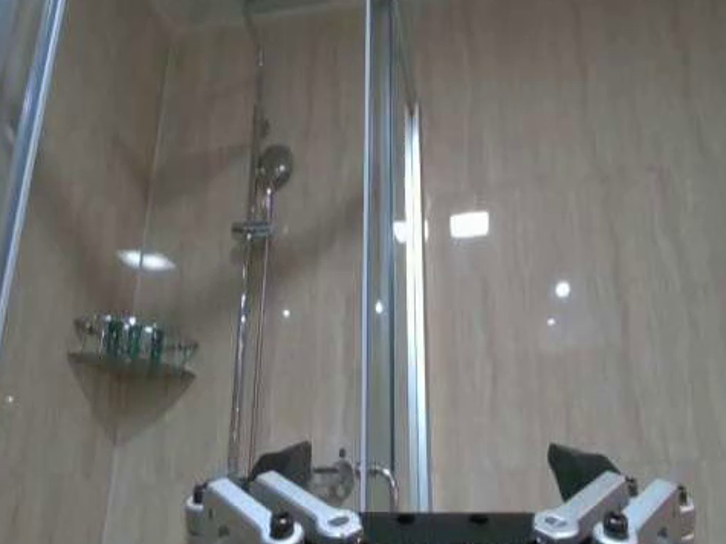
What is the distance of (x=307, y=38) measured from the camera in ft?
5.67

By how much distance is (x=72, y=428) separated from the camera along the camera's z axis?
1.31 metres

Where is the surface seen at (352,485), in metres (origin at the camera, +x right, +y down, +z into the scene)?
(-0.028, 0.417, 1.288)

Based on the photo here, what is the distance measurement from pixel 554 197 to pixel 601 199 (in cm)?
13.1

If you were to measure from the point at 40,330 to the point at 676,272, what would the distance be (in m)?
1.60

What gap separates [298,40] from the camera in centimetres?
173.2

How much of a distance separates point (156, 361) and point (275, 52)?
85.3cm

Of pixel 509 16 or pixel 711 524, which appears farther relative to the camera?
pixel 509 16

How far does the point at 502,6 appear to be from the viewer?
1.62 m

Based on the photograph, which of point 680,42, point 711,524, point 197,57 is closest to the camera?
point 711,524

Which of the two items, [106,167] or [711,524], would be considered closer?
[711,524]

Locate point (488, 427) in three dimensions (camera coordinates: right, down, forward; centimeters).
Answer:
(32.4, 30.2, 125.7)

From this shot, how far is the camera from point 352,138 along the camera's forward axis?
5.194 ft

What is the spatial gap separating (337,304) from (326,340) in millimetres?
82

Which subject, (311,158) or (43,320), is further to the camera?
(311,158)

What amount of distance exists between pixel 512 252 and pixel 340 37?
813 millimetres

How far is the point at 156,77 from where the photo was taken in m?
1.76

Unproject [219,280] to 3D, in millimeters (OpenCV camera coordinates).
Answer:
(-430, 21, 1537)

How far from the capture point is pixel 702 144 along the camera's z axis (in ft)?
4.42

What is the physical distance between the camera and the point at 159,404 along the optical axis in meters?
1.46

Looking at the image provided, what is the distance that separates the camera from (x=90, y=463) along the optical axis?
1.36 metres

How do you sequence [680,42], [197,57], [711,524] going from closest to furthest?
[711,524]
[680,42]
[197,57]

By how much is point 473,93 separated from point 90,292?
117.8 cm
